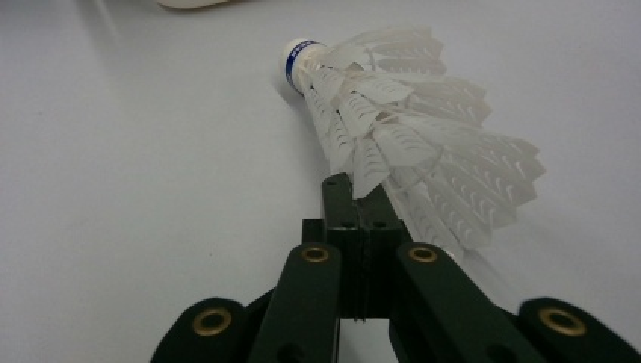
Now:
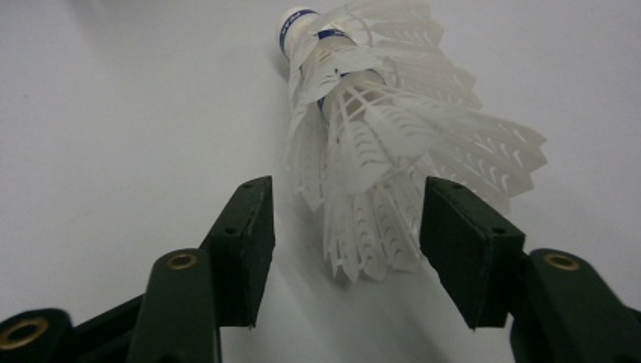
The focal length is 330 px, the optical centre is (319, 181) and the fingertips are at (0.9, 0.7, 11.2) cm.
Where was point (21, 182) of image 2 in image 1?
[26, 190]
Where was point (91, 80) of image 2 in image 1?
[102, 100]
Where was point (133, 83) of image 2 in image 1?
[141, 105]
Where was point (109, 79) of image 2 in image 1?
[119, 100]
